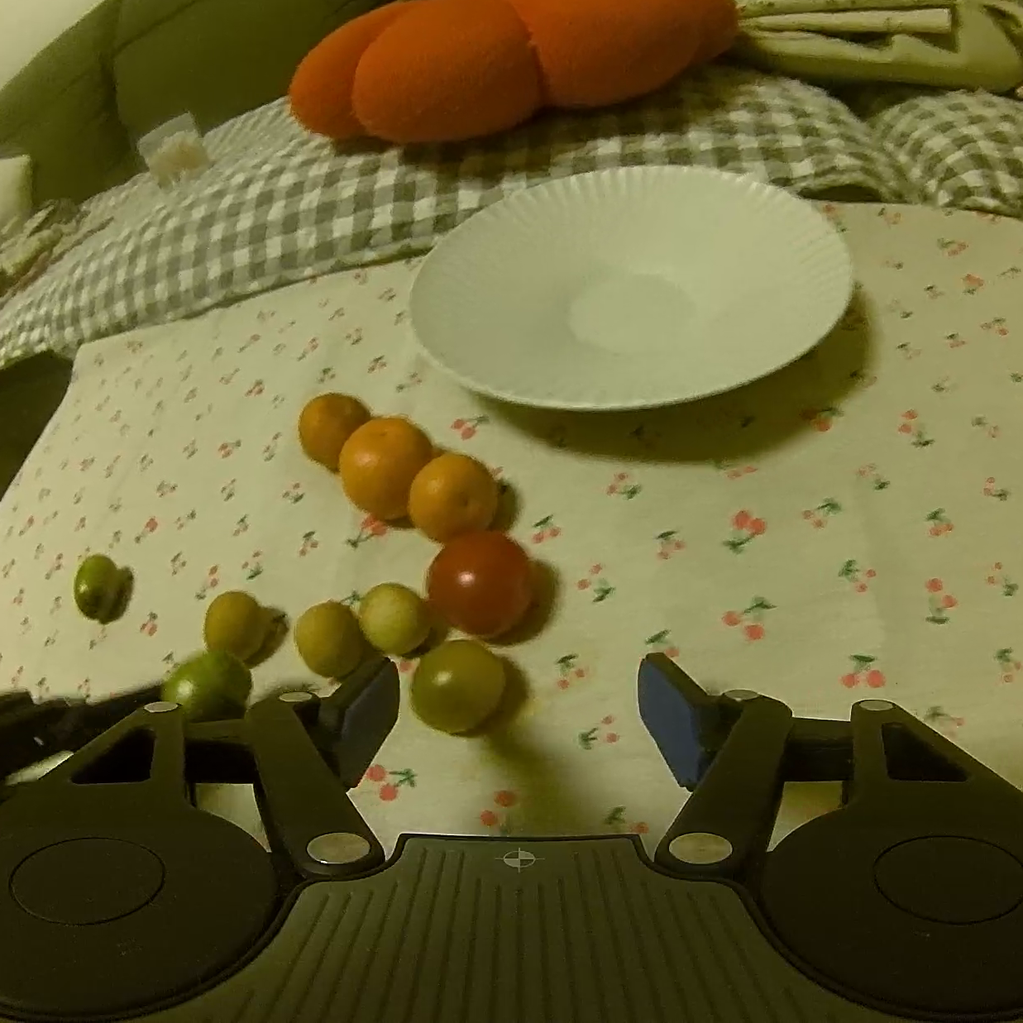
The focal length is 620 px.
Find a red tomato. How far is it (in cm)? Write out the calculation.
Location: (480, 580)
Endpoints: (445, 545), (519, 619)
Apparent size = √((519 - 445)² + (619 - 545)²) = 105 px
True size ≈ 3.6 cm
Distance = focal length · true size / apparent size = 620 · 3.6 / 105 = 21.3 cm
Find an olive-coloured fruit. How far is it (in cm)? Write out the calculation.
Location: (458, 685)
Endpoints: (415, 672), (500, 700)
Apparent size = √((500 - 415)² + (700 - 672)²) = 89 px
True size ≈ 2.9 cm
Distance = focal length · true size / apparent size = 620 · 2.9 / 89 = 20.2 cm
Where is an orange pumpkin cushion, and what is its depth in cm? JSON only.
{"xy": [458, 65], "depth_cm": 30.2}
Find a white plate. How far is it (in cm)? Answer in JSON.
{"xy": [619, 289], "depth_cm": 31.1}
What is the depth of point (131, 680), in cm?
24.5
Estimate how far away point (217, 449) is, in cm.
32.7
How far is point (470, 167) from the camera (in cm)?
37.0
